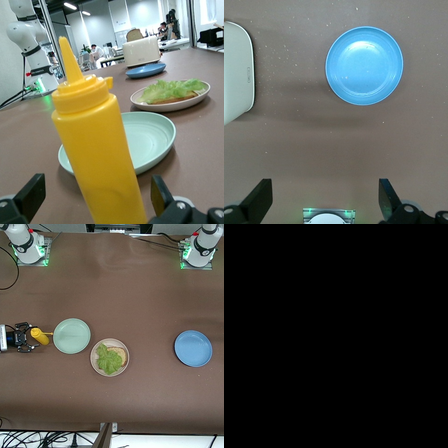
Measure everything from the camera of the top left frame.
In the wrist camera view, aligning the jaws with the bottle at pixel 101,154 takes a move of 0.4cm to the right and 3.9cm up.
